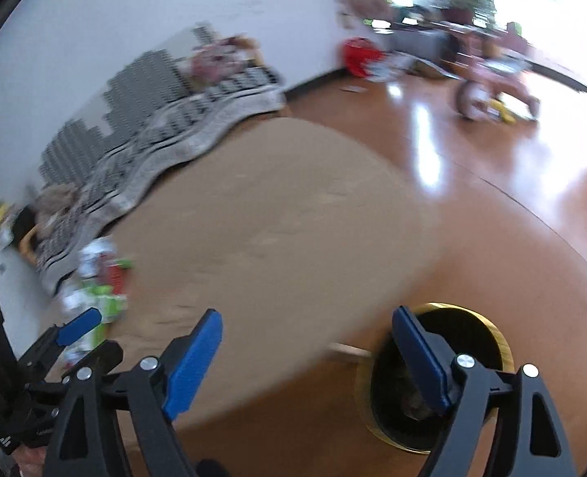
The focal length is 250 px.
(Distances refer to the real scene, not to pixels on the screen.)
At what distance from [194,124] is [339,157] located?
2.730 ft

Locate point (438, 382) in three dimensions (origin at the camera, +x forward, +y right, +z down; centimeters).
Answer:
(6.0, 4.5, 4.5)

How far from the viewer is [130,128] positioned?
3.823ft

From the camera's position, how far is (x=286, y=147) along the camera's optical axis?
0.434 metres

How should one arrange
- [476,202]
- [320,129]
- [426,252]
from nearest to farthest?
[426,252] < [320,129] < [476,202]

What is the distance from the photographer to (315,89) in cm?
182.1

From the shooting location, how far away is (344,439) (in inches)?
17.37

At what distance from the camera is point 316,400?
1.734 feet

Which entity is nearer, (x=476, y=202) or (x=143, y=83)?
(x=476, y=202)

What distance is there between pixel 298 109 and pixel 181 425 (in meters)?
1.833

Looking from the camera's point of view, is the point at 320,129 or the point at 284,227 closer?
the point at 284,227

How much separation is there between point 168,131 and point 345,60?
1632 millimetres

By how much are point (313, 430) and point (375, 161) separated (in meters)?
0.600

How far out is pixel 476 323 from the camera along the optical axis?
30.8 cm

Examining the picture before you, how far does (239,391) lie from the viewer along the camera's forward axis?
201 millimetres

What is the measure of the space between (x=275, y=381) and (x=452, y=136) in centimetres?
123.0

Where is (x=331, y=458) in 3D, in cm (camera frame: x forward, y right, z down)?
(41.9, 7.9, 52.2)

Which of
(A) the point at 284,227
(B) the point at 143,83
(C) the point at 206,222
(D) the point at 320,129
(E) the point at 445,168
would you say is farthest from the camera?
(B) the point at 143,83

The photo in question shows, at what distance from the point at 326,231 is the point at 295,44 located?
1.924m

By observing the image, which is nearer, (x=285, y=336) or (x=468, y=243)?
(x=285, y=336)

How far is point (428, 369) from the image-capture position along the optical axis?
6.8 cm

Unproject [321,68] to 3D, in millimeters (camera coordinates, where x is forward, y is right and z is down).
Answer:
(1715, 208, -1402)

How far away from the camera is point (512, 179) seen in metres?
0.680
